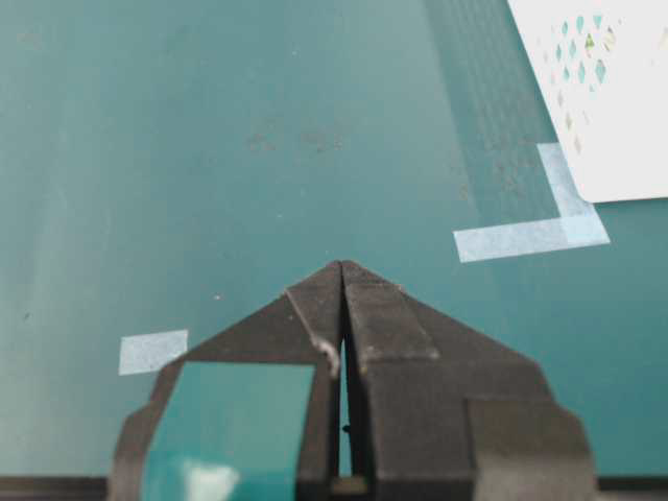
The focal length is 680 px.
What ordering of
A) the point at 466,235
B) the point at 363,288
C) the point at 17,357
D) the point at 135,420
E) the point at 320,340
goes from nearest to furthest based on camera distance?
the point at 135,420, the point at 320,340, the point at 363,288, the point at 17,357, the point at 466,235

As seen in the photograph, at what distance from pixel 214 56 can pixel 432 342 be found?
0.334m

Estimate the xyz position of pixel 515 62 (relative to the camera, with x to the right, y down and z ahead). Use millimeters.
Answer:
(107, -115, 393)

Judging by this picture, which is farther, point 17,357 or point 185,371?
point 17,357

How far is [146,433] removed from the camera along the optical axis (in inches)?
3.11

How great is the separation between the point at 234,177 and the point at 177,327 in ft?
0.288

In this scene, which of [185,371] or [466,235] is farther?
[466,235]

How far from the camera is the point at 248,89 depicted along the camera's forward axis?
383 millimetres

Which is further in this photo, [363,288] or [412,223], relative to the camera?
[412,223]

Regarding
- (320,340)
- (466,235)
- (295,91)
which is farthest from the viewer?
(295,91)

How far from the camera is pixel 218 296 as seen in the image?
0.309 metres

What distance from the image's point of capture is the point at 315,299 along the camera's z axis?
12.4cm

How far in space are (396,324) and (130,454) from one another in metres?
0.048

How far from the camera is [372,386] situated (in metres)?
0.095

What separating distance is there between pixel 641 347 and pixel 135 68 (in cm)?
30.6

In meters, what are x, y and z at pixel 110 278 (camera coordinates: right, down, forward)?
(-0.102, 0.008, 0.315)

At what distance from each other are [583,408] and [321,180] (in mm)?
164

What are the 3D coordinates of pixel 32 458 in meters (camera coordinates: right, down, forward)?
(-0.118, 0.079, 0.269)

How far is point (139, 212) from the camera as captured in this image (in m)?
0.336

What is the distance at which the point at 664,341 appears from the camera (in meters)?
0.296

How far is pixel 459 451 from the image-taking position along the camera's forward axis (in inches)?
3.08

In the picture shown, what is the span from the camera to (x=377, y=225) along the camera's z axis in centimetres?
33.1

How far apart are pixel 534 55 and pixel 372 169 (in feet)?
0.397
